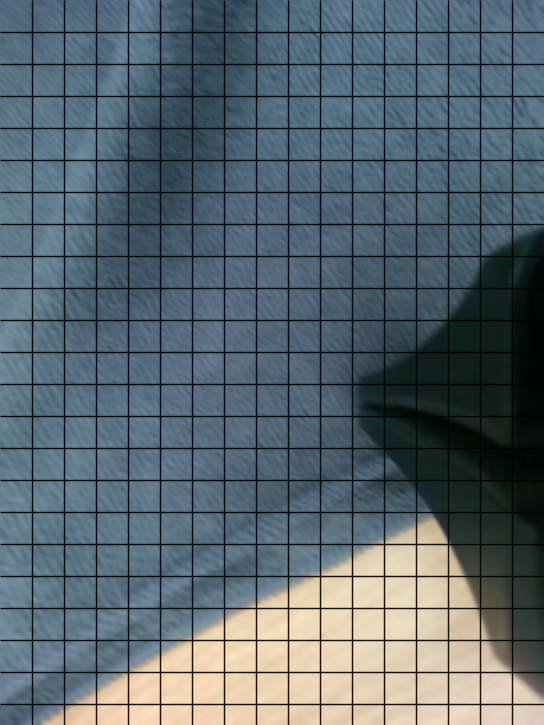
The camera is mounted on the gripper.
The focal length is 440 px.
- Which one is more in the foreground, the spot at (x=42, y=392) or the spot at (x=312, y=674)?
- the spot at (x=312, y=674)
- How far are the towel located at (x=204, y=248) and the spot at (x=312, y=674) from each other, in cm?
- 12.4 centimetres
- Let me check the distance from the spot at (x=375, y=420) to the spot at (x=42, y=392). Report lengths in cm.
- 10.1 centimetres
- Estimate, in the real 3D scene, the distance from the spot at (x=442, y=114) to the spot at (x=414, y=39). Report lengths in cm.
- 2.7 centimetres
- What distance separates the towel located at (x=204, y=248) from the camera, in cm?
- 13.9 centimetres
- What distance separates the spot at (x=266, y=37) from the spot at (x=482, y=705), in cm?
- 20.1 centimetres
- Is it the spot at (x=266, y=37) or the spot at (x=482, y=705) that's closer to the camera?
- the spot at (x=482, y=705)
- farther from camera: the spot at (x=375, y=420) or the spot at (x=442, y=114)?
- the spot at (x=442, y=114)
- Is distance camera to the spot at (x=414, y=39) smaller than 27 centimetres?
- yes
